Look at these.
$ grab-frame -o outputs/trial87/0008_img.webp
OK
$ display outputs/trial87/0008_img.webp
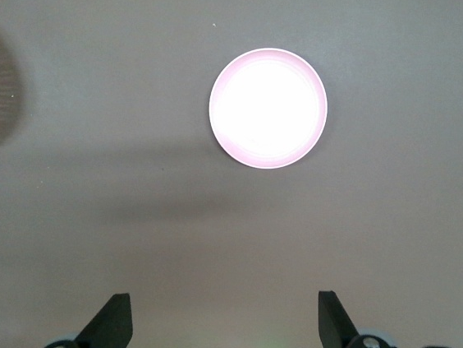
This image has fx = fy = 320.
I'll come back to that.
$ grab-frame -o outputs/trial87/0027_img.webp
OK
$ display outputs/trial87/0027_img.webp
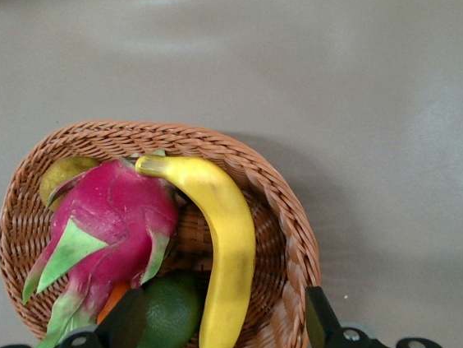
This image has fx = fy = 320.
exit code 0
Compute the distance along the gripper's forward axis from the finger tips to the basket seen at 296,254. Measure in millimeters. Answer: 73 millimetres or so.
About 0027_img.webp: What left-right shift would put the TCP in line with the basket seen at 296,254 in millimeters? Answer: It's 49 millimetres right.
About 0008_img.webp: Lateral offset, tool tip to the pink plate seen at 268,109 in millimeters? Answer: It's 54 millimetres right.
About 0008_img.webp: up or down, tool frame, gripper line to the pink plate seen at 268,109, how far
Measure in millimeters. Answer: Looks like 138 millimetres up.
